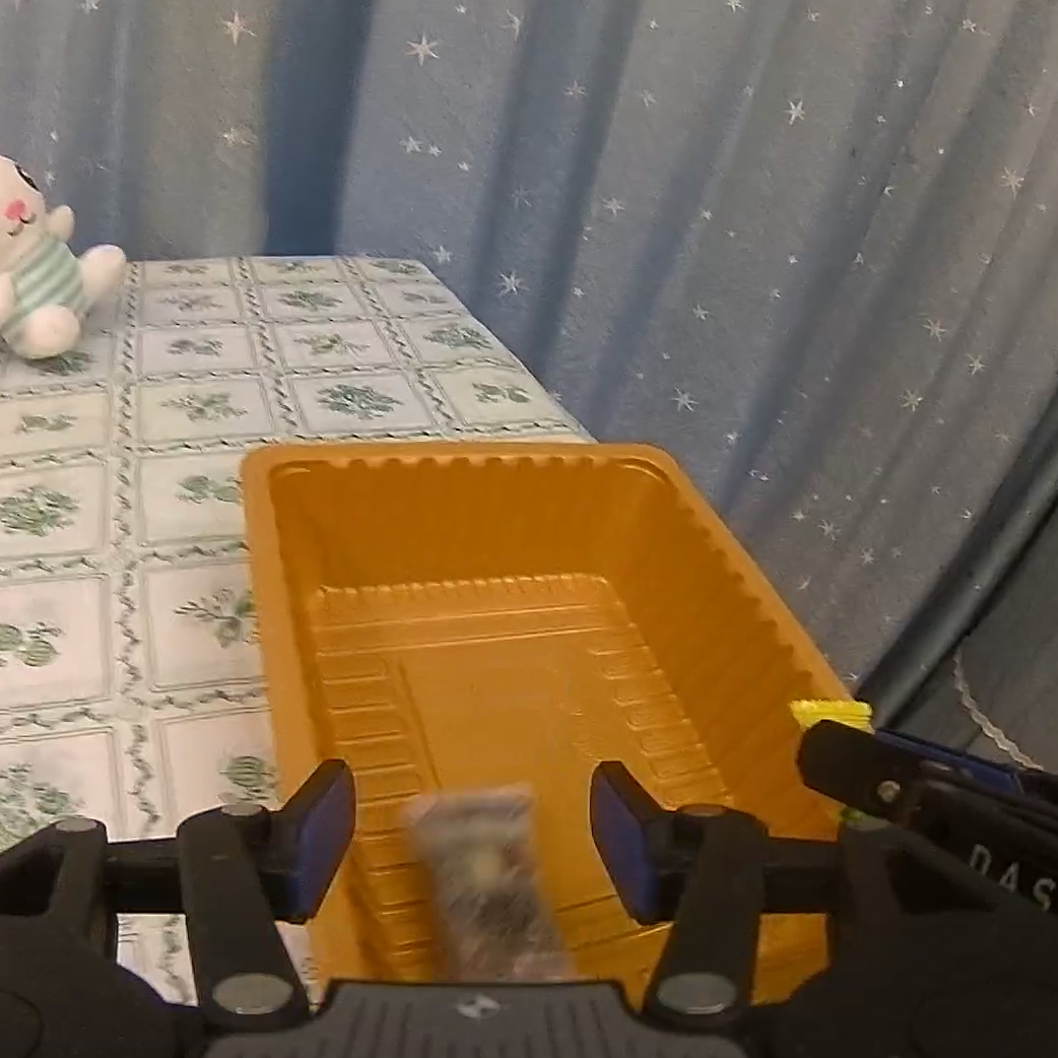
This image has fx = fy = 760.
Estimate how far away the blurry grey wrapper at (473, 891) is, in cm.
25.6
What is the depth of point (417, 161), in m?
0.67
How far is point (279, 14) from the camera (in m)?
0.49
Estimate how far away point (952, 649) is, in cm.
110.3
